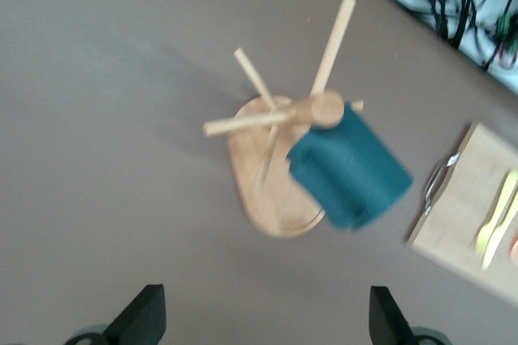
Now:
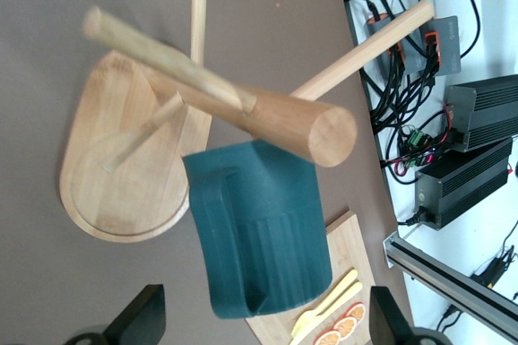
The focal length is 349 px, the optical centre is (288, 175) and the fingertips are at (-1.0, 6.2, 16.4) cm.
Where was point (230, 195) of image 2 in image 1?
[316, 163]
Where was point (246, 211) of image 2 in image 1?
[329, 167]
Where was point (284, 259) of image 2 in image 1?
[367, 181]
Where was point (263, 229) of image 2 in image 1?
[344, 171]
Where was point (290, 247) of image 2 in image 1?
[366, 174]
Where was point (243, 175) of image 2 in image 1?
[314, 149]
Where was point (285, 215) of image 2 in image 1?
[353, 157]
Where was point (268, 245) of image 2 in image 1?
[352, 178]
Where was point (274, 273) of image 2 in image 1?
[365, 192]
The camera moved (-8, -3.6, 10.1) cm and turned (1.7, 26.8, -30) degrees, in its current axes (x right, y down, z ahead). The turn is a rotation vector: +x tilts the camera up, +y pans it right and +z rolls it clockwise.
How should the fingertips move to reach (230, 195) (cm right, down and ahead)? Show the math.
Match in image 1: (316, 163)
Lens distortion: small
Corrected for the turn = (316, 163) rotated by (-1.7, -26.8, 30) degrees = (153, 145)
Parallax in x = 153 - 230 = -77 px
Pixels from centre = 153 - 288 = -135 px
Depth = (focal length * move right - pixels from centre * move ahead) / parallax = (349 * (-8) - (-135) * 10.1) / (-77) = (-2792 - (-1363.5)) / (-77) = -1428.5 / (-77) = 18.6 cm
Right of the camera = (x - centre x) * depth / focal length = (230 - 288) * 18.6 / 349 = -3.1 cm
Down from the camera = (y - centre y) * depth / focal length = (195 - 175) * 18.6 / 349 = 1.1 cm
Offset = (right, down, depth) - fingertips = (-3.1, 1.1, 18.6) - (-1.0, 6.2, 16.4) = (-2.1, -5.1, 2.2) cm
Is that point where the fingertips would close? no
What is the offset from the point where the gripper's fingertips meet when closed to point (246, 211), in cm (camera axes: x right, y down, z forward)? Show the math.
Match in image 1: (329, 167)
Lens distortion: small
Corrected for the turn = (329, 167) rotated by (-1.7, -26.8, 30) degrees = (164, 156)
Parallax in x = 164 - 246 = -82 px
Pixels from centre = 164 - 288 = -124 px
Depth = (focal length * move right - pixels from centre * move ahead) / parallax = (349 * (-8) - (-124) * 10.1) / (-82) = (-2792 - (-1252.4)) / (-82) = -1539.6 / (-82) = 18.8 cm
Right of the camera = (x - centre x) * depth / focal length = (246 - 288) * 18.8 / 349 = -2.3 cm
Down from the camera = (y - centre y) * depth / focal length = (211 - 175) * 18.8 / 349 = 1.9 cm
Offset = (right, down, depth) - fingertips = (-2.3, 1.9, 18.8) - (-1.0, 6.2, 16.4) = (-1.3, -4.3, 2.4) cm
Is that point where the fingertips would close? no
